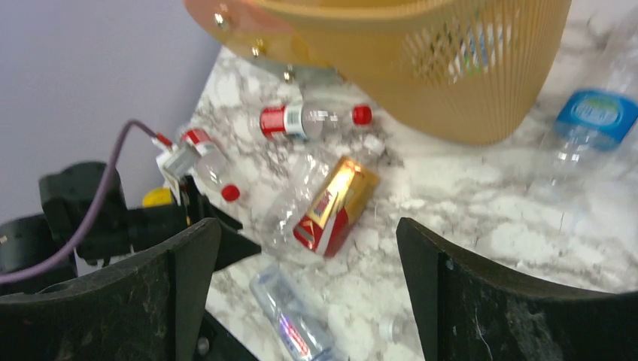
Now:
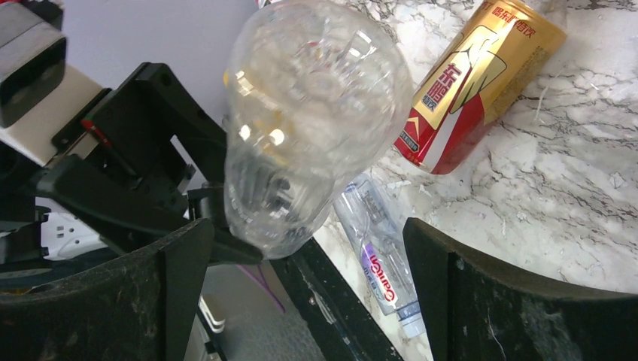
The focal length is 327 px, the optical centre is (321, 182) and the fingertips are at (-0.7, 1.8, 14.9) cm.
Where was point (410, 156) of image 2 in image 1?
[309, 246]
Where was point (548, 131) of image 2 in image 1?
[381, 226]
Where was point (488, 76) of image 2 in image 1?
[347, 197]
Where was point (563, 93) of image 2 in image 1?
[385, 206]
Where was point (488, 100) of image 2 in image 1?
[349, 210]
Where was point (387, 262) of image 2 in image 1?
[300, 330]
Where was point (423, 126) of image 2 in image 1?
[315, 227]
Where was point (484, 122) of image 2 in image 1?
[348, 223]
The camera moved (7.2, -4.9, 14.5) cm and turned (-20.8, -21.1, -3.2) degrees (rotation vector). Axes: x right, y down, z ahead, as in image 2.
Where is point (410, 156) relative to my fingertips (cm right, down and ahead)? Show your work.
In image 1: (309, 246)
Lens distortion: small
Without the rotation = (309, 246) rotated by (20.8, 21.1, 3.2) degrees = (434, 128)
Shift in y = 128 - 156 = -28 px
Pixels from centre = 128 - 182 = -54 px
Depth = (focal length * move down - pixels from centre * move ahead) / shift = (327 * (-4.9) - (-54) * 14.5) / (-28) = (-1602.3 - (-783)) / (-28) = -819.3 / (-28) = 29.3 cm
Right of the camera = (x - centre x) * depth / focal length = (410 - 321) * 29.3 / 327 = 8.0 cm
Down from the camera = (y - centre y) * depth / focal length = (156 - 182) * 29.3 / 327 = -2.3 cm
Offset = (right, down, depth) - fingertips = (8.0, -2.3, 29.3) - (-0.7, 1.8, 14.9) = (8.7, -4.1, 14.4) cm
Is that point where the fingertips would close? no
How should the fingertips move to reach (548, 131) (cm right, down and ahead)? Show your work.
In image 1: (381, 226)
Lens distortion: small, but there's too little parallax to triangulate reliably
Depth ~ 25.9 cm
Right of the camera ~ 18.2 cm
Down from the camera ~ -4.1 cm
Offset = (right, down, depth) - fingertips = (18.2, -4.1, 25.9) - (-0.7, 1.8, 14.9) = (18.9, -5.9, 11.0) cm
Is that point where the fingertips would close? no
